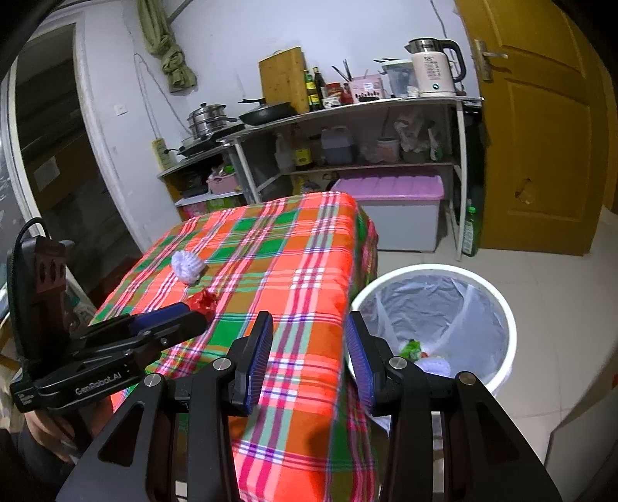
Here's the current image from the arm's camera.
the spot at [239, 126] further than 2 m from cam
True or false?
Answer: False
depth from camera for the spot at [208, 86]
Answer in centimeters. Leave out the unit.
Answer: 130.7
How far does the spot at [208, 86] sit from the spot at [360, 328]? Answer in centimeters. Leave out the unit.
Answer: 194.0
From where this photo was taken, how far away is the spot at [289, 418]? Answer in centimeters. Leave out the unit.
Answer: 18.3
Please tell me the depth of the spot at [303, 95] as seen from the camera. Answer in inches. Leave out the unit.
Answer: 42.8
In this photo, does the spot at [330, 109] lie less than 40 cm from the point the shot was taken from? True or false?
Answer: False
